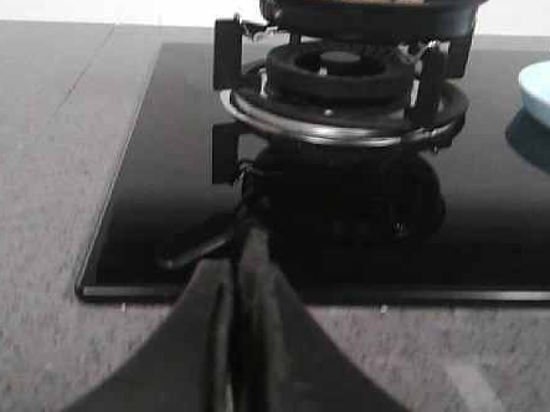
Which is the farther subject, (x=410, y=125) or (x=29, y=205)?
(x=410, y=125)

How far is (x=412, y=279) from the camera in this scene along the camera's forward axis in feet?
0.877

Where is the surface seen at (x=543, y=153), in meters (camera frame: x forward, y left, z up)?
(0.404, -0.173, 0.035)

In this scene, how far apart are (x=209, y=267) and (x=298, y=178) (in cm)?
23.0

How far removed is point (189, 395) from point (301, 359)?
0.019m

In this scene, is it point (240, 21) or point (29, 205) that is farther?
point (240, 21)

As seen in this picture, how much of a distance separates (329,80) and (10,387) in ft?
0.903

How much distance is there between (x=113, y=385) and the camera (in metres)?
0.073

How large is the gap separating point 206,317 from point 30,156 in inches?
12.02

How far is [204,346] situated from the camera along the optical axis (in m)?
0.085

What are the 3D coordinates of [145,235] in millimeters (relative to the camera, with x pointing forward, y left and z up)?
(286, 61, -14)

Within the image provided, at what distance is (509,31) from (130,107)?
501mm

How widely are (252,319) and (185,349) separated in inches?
0.90

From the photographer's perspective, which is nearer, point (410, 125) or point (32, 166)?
point (32, 166)

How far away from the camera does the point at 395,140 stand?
39.4 cm

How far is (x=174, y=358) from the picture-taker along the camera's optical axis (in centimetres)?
8.1

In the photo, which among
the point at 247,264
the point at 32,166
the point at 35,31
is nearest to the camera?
the point at 247,264

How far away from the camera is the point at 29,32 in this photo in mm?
632

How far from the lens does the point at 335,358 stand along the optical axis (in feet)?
0.282

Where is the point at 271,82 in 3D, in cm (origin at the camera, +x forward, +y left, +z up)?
(43.0, 0.3, 8.8)

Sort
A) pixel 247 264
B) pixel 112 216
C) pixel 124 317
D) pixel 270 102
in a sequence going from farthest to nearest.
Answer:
pixel 270 102 → pixel 112 216 → pixel 124 317 → pixel 247 264

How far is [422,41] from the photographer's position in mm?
376

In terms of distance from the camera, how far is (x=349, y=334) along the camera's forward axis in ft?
0.783
